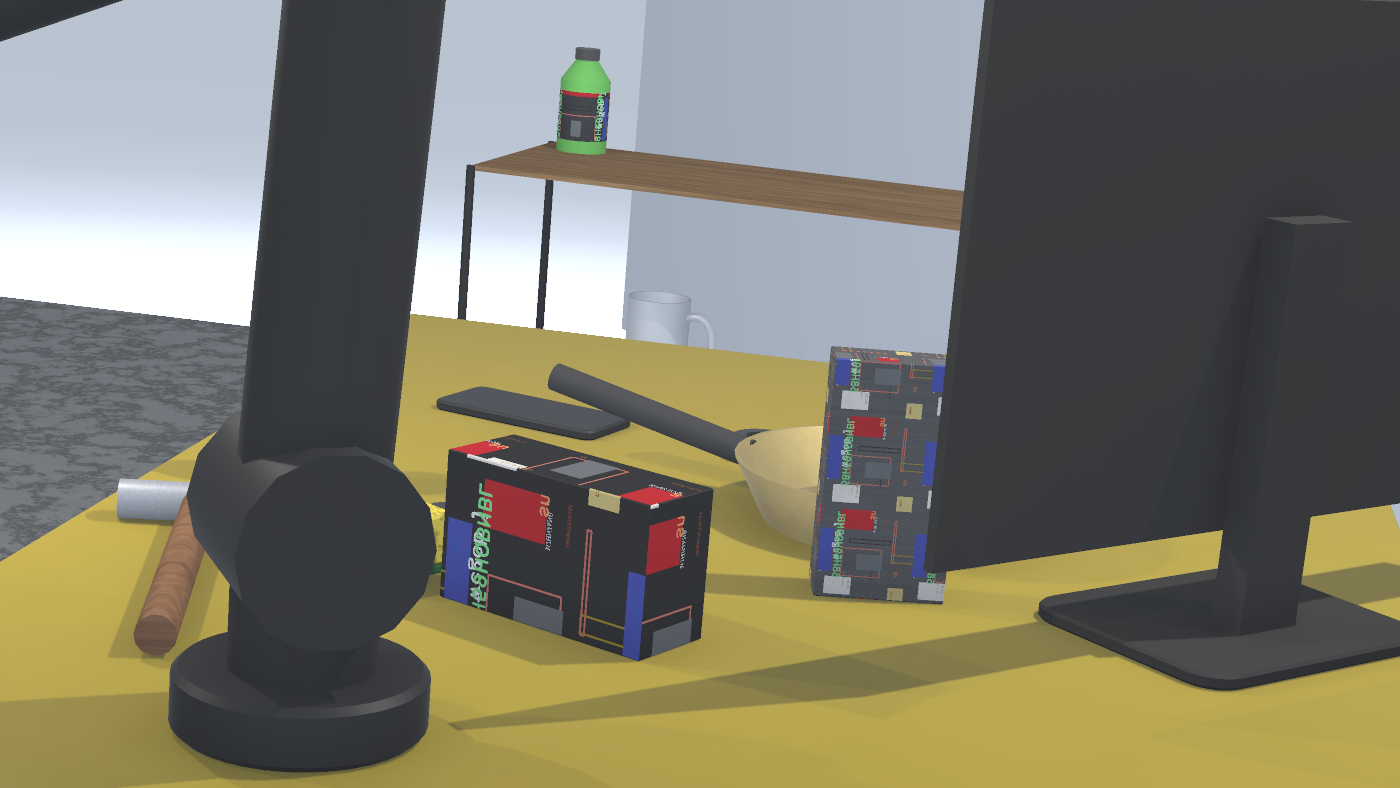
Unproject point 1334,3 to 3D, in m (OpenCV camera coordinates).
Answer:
(0.398, -0.245, 1.529)

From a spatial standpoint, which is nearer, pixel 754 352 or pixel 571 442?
pixel 571 442

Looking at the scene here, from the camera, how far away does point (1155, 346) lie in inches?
59.22

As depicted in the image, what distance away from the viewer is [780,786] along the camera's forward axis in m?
1.29

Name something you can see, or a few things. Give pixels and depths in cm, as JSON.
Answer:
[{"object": "hammer", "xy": [172, 563], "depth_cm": 149.2}]

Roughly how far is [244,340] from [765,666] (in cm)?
510.1

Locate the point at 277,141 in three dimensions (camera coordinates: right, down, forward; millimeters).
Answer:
(-213, -127, 1227)

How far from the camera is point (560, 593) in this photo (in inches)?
58.74

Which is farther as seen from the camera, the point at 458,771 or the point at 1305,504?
the point at 1305,504

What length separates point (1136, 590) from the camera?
1657 mm

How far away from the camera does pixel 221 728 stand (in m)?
1.25

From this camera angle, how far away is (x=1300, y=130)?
1.54 meters

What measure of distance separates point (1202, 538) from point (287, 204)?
87.4 cm

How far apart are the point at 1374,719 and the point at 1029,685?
20.8 cm

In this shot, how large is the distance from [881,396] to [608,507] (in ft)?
0.74

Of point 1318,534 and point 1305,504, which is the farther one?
point 1318,534

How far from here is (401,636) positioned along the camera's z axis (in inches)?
57.97

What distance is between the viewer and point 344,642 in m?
1.25
